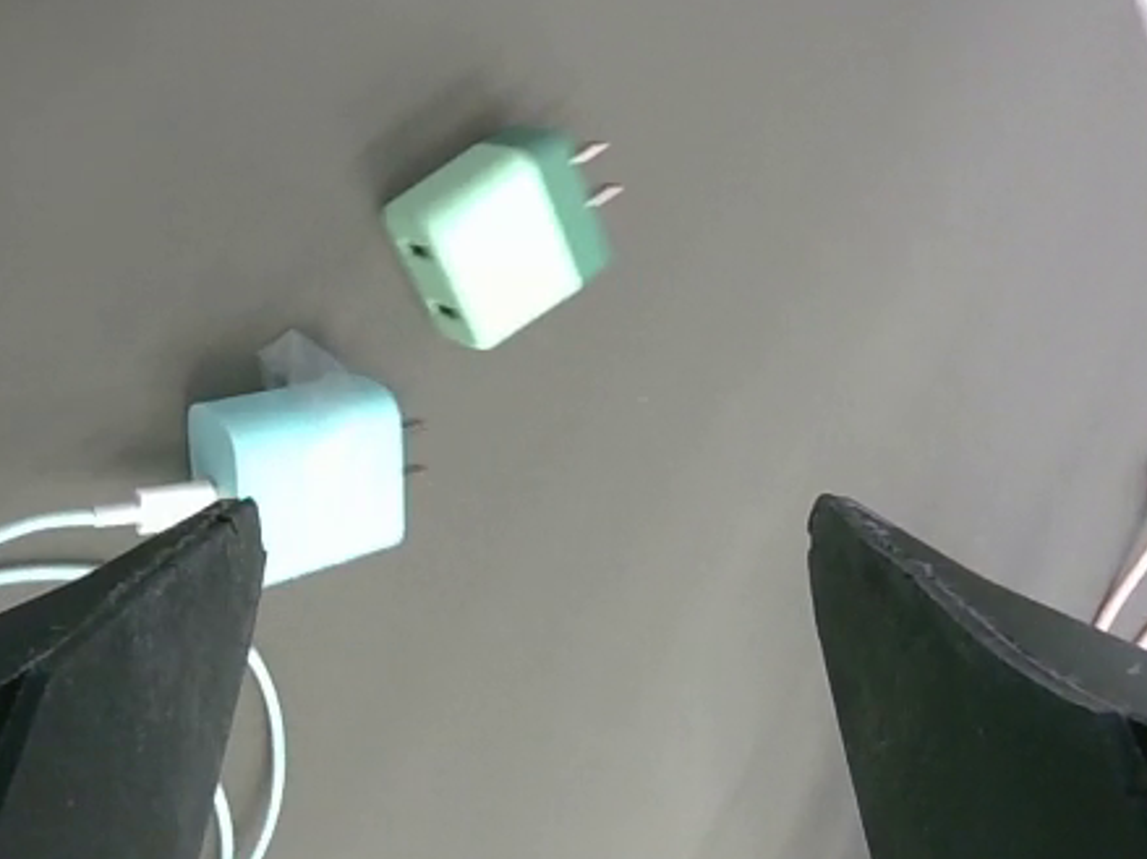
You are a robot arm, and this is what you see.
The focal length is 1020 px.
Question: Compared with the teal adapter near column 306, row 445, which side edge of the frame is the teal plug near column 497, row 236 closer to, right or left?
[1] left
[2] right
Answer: 2

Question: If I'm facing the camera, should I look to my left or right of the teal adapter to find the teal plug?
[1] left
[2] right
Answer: 1

